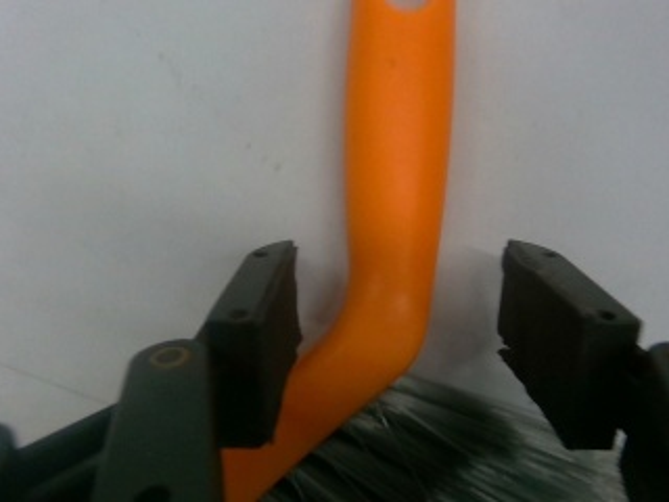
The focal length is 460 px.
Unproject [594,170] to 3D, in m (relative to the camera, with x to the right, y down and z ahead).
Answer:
(0.065, -0.020, 0.109)

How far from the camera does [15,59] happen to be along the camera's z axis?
0.380ft

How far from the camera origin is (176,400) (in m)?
0.056

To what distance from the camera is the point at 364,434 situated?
4.35 inches

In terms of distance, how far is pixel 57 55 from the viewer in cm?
11.5

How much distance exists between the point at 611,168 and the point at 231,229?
9.5 cm

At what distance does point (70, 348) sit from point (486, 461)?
106mm

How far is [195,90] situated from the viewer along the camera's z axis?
0.373 feet

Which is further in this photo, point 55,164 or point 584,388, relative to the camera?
point 55,164

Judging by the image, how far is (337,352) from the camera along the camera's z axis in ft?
0.279

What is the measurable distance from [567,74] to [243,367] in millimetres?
103

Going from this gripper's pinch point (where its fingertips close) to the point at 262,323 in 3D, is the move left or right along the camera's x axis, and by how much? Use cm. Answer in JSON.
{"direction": "left", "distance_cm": 2.5}

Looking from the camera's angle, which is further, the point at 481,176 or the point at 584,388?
the point at 481,176

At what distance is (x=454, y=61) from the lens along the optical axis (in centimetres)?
10.1

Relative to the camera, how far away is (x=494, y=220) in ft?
0.362

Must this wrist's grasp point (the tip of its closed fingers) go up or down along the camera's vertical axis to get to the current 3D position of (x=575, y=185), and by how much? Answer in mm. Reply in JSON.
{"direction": "up", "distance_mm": 23}

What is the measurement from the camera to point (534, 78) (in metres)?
0.110

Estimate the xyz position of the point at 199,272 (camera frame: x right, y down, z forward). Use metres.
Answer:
(-0.033, 0.005, 0.114)

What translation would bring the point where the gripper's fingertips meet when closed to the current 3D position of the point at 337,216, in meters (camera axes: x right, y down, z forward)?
(-0.014, -0.015, 0.000)

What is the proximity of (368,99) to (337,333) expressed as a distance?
0.049 metres

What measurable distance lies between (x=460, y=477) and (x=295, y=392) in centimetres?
5.4

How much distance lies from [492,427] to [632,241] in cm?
5.8

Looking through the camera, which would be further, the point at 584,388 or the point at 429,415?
the point at 429,415

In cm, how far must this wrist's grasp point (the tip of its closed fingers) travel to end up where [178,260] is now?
5.3

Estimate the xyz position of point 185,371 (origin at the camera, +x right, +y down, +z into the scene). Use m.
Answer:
(-0.020, 0.016, 0.061)
